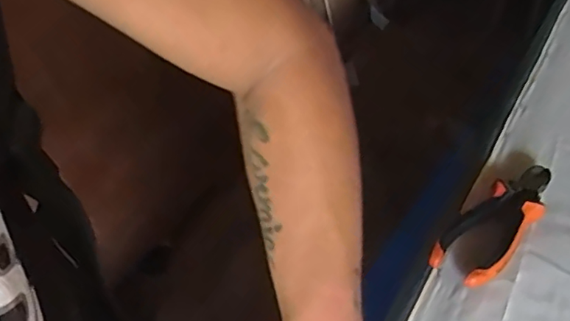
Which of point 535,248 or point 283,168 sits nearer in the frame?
point 283,168

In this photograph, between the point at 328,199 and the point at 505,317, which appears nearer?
the point at 328,199

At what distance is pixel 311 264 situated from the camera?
0.997ft

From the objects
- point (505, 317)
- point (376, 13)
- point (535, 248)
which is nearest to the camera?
point (505, 317)

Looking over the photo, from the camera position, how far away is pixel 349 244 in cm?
30.9

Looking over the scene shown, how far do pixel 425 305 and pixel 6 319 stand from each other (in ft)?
1.144

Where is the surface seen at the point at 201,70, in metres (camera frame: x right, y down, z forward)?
(-0.046, -0.050, 0.296)

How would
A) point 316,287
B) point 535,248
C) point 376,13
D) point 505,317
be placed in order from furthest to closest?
point 376,13 > point 535,248 > point 505,317 > point 316,287

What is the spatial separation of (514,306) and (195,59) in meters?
0.347

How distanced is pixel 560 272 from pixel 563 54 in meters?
0.432

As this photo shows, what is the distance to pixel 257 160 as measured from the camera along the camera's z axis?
1.080ft

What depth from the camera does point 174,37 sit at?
273mm

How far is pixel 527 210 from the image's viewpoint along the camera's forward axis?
50.5 cm

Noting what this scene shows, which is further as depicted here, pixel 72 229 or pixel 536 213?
pixel 536 213

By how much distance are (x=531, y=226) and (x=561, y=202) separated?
70 mm

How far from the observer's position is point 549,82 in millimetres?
755

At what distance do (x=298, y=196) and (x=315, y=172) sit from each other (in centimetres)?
1.7

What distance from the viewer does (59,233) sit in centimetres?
32.0

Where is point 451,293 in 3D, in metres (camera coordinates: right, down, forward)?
(0.148, 0.118, 0.478)

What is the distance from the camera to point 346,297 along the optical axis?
30.6 cm

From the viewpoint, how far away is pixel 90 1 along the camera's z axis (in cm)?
25.6

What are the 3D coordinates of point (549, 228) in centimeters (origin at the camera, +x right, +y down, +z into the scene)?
(25.4, 6.6, 51.9)

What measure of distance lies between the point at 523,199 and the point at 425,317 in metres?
0.156
